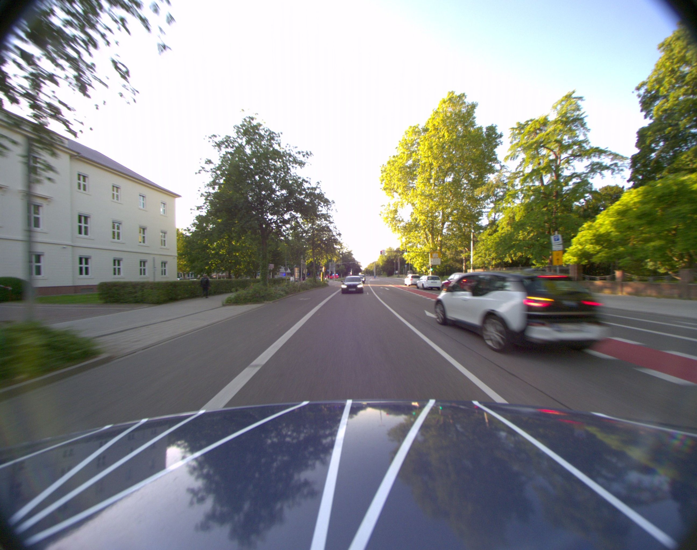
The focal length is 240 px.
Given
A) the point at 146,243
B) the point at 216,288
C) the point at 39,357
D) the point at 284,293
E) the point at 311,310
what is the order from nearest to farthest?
1. the point at 39,357
2. the point at 311,310
3. the point at 284,293
4. the point at 216,288
5. the point at 146,243

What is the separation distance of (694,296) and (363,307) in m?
15.4

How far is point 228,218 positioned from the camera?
14.4 meters

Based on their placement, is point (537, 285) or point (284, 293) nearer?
point (537, 285)

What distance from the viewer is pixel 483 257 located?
33.6 metres

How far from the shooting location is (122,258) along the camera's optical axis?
27322 mm

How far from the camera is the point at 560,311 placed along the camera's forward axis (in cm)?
343

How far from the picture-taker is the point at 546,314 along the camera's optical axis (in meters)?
3.58

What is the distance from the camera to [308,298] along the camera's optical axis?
1805cm

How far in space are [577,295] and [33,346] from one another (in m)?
9.03

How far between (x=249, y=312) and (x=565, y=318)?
11485 millimetres

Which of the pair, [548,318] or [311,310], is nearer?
[548,318]

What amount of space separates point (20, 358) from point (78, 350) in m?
0.81

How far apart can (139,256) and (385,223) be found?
34443 millimetres

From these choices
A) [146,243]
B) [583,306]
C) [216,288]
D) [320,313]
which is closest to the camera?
[583,306]

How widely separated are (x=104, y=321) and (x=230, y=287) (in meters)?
12.2

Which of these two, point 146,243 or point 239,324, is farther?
point 146,243

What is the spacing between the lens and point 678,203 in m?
11.6

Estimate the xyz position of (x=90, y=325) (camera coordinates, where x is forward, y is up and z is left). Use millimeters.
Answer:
(9177, -1803, 9711)

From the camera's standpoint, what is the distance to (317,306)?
13.1m

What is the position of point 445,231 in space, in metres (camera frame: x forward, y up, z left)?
(43.37, 8.14, -17.00)

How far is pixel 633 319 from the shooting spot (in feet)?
11.1

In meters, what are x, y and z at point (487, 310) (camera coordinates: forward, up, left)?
(4.83, -0.65, -2.71)
